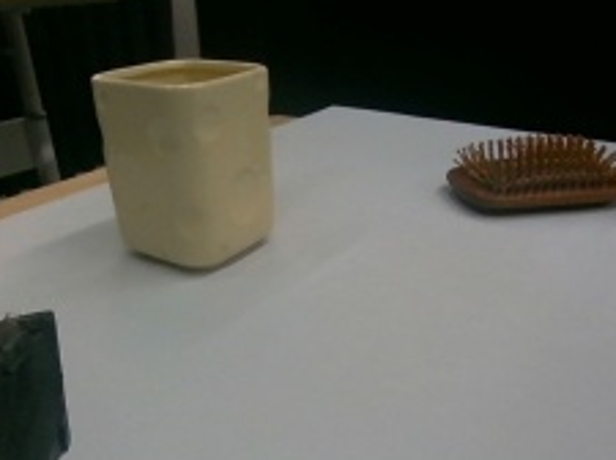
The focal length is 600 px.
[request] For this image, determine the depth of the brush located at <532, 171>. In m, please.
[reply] 0.45 meters
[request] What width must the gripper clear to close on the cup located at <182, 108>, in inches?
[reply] 4 inches
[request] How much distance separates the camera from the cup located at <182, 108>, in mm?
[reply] 309 millimeters
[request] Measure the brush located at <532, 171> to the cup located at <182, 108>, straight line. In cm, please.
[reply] 28 centimeters
